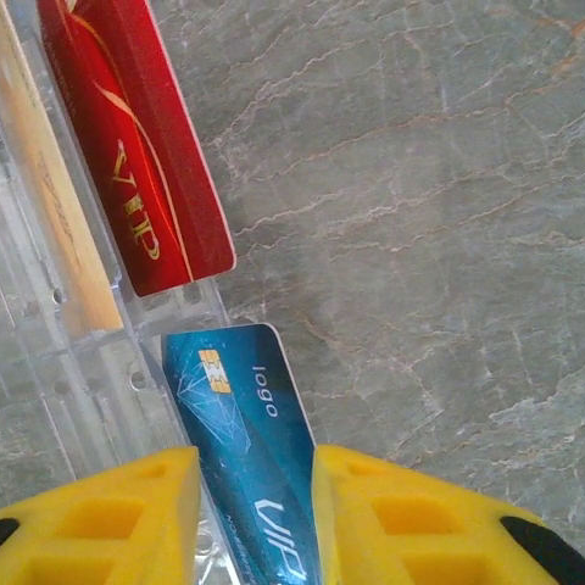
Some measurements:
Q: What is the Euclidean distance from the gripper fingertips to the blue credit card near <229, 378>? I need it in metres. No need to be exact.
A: 0.02 metres
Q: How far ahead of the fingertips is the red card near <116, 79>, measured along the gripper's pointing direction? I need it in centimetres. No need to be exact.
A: 4 centimetres
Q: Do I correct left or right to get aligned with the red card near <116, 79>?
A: left
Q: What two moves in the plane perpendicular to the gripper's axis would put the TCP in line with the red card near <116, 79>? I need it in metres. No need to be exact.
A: 0.03 metres left; 0.07 metres up
